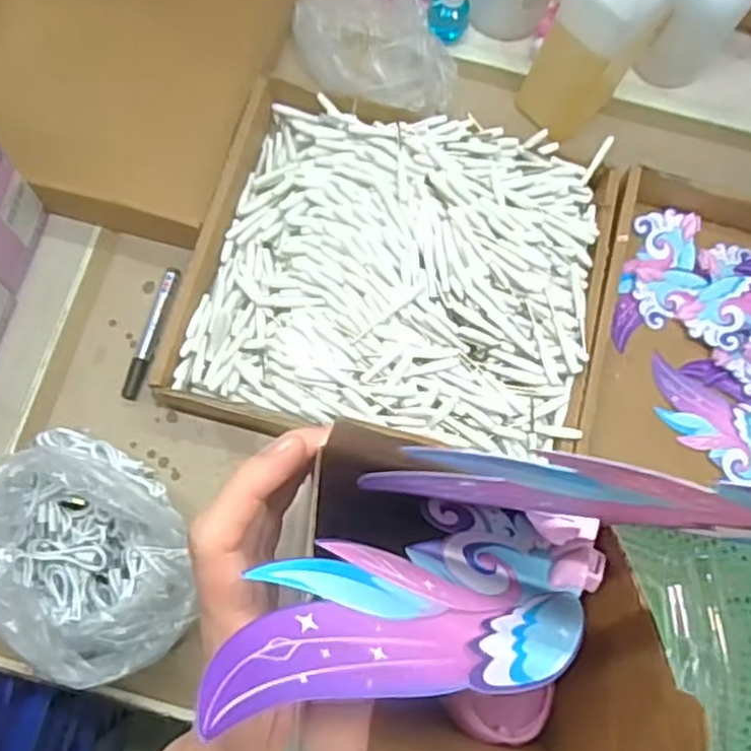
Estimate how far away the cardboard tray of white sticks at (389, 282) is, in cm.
70.6
